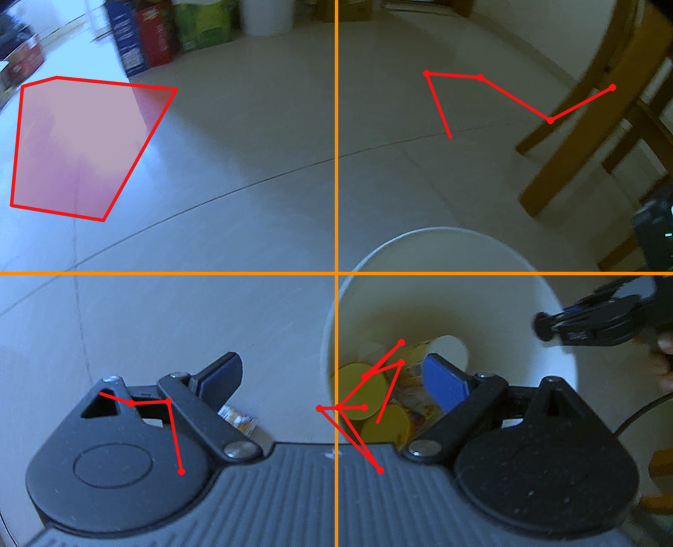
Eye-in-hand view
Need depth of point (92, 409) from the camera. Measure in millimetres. 69 millimeters or so.
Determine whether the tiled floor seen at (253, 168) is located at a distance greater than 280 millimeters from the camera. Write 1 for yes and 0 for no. 1
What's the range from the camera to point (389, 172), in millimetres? I'd say 575 millimeters.
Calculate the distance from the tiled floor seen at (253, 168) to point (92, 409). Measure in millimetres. Around 584 millimeters, point to point.
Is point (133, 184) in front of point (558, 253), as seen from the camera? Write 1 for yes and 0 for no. 0
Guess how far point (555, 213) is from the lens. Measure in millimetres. Point (555, 213) sits about 542 millimeters away.
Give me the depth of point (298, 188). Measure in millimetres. It's roughly 567 millimeters from the lens.
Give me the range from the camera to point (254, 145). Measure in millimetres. Roughly 612 millimeters.
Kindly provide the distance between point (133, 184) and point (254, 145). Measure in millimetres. About 286 millimeters apart.
